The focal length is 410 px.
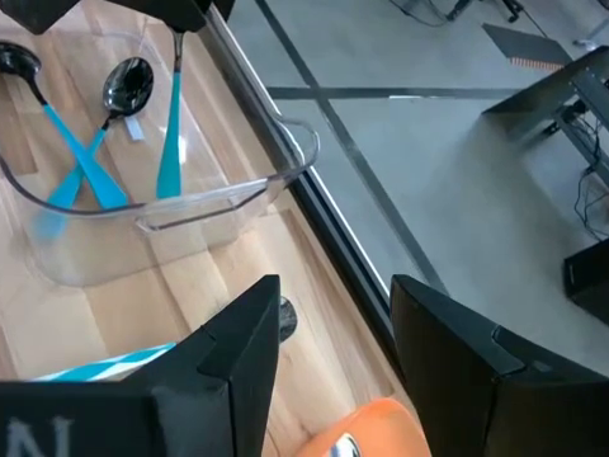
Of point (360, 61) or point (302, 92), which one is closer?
point (302, 92)

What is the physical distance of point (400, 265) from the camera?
1605 millimetres

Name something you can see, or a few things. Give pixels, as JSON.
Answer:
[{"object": "clear tray", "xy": [225, 192]}]

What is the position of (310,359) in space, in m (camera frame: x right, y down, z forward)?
(0.004, 0.095, 0.301)

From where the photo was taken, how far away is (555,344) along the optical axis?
1793 millimetres

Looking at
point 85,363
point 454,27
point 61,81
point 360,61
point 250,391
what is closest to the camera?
point 250,391

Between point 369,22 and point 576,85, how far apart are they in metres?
1.253

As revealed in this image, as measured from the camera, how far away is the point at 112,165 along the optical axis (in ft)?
1.007

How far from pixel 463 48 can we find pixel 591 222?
1.516 m

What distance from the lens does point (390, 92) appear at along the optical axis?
2.240m

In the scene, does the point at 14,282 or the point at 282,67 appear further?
the point at 282,67

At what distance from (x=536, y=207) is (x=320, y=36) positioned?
1533mm

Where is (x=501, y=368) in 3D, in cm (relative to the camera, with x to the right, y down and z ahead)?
(3.0, 2.1, 6.3)

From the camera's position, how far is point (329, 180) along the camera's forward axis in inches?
65.35

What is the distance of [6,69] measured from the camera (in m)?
0.296

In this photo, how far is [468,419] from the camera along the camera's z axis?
72mm

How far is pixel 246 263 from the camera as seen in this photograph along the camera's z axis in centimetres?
31.7

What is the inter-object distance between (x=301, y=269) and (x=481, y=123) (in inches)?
100.57
